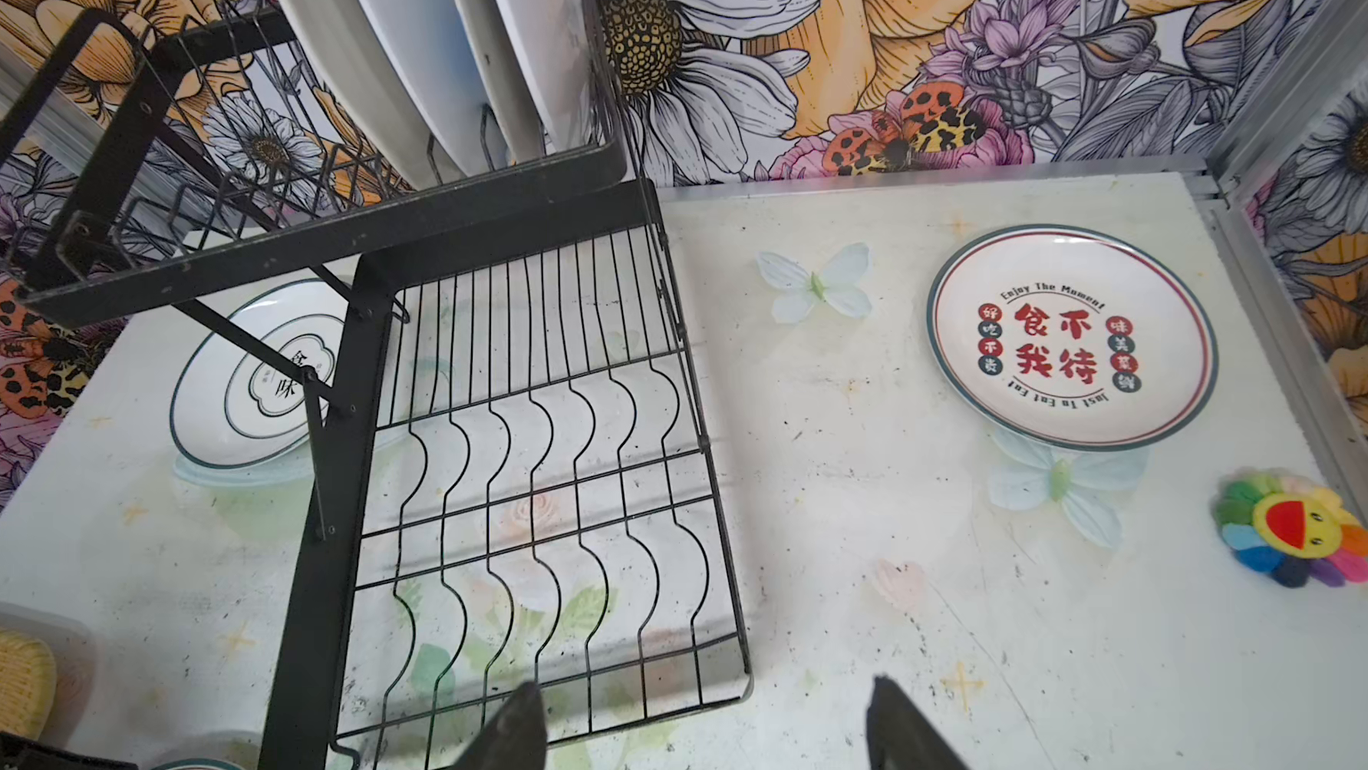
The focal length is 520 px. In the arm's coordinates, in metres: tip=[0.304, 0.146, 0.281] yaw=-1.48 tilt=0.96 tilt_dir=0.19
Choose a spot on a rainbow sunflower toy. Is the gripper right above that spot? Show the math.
Rainbow sunflower toy: at (1289, 528)
Spot straight below the gripper: (760, 707)
Error right in the image ≈ 0.338 m
Error up in the image ≈ 0.091 m
Image right, in the arm's axes = (cos(yaw), sin(yaw)) = (cos(-1.48), sin(-1.48)) = (0.091, -0.996)
Image up, in the arm's axes = (-sin(yaw), cos(yaw)) = (0.996, 0.091)
Move = error right * image right + error up * image up = 0.338 * (0.091, -0.996) + 0.091 * (0.996, 0.091) = (0.121, -0.328) m
New position = tip + move = (0.304, 0.146) + (0.121, -0.328) = (0.425, -0.182) m
Distance to move = sqrt(0.121^2 + (-0.328)^2) = 0.350 m
Lined up (within 0.02 m)? 0.350 >= 0.02, so no
